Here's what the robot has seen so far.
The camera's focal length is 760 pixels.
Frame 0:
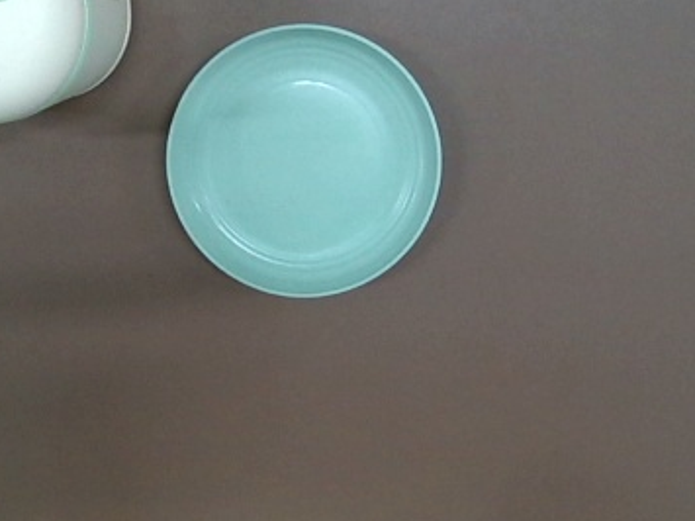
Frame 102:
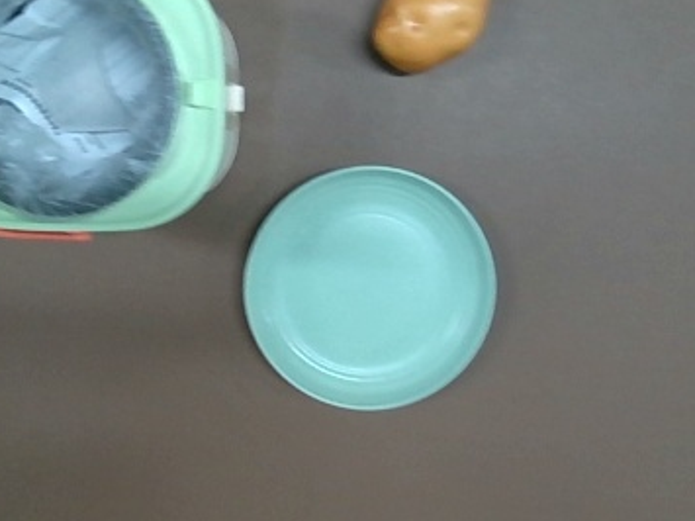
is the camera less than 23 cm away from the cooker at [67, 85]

No.

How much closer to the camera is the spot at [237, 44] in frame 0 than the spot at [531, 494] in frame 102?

13.6 cm.

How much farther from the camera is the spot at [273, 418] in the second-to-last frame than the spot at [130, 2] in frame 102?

21.4 cm.

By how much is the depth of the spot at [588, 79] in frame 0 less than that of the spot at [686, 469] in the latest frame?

9.6 cm.

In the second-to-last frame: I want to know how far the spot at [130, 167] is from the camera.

56.0 cm.

